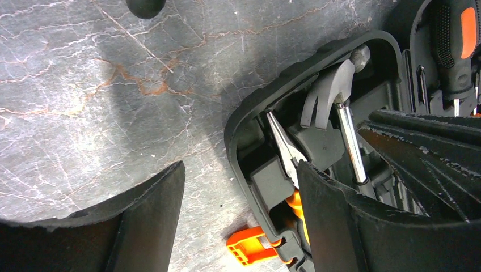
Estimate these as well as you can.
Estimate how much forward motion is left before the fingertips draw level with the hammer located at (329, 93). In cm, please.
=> 4 cm.
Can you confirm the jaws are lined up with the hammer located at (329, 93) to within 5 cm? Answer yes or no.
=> No.
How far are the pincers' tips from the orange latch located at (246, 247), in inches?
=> 4 in.
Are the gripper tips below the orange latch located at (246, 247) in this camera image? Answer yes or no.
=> No.
